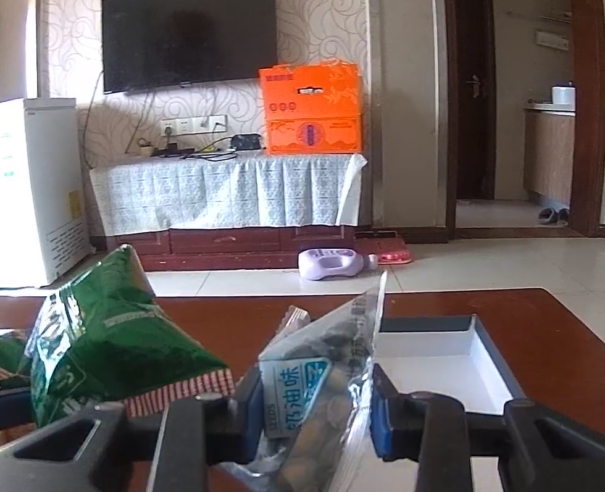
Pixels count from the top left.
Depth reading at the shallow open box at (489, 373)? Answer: 0.355 m.
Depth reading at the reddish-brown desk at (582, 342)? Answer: 0.419 m.
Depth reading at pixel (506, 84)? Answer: 3.406 m.
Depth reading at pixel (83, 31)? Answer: 2.143 m.
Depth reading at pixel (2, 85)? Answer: 2.185 m.
